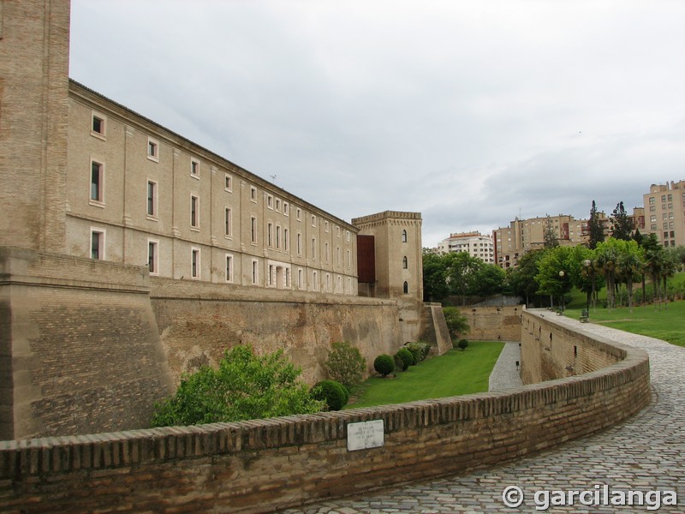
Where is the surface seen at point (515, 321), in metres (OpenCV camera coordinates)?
(20.58, 7.67, 67.12)

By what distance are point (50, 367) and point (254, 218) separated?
24.9 metres

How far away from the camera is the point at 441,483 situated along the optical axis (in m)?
5.98

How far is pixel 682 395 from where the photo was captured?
10969 mm

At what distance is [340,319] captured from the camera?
114 ft

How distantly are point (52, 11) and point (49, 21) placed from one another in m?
0.37

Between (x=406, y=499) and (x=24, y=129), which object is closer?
(x=406, y=499)

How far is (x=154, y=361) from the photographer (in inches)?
646

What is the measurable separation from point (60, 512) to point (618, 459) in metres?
5.93

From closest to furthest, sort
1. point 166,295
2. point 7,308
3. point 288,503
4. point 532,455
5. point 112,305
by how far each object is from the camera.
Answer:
point 288,503, point 532,455, point 7,308, point 112,305, point 166,295

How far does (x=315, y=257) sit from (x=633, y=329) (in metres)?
26.6

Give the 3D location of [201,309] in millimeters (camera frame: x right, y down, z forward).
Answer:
(-5078, 1899, 20391)

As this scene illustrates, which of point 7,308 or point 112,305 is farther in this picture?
point 112,305

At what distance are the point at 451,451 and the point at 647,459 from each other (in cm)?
244

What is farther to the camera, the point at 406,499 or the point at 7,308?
the point at 7,308

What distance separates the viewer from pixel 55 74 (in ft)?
55.4

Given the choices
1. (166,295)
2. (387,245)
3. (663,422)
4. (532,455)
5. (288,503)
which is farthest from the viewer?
(387,245)

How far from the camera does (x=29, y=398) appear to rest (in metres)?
11.7

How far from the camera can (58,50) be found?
1703cm

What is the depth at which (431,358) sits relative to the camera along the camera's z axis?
5197 cm

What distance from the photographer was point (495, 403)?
21.8ft

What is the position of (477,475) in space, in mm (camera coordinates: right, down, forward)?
(1489, 2405, 6242)

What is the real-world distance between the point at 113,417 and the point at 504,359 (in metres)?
38.2
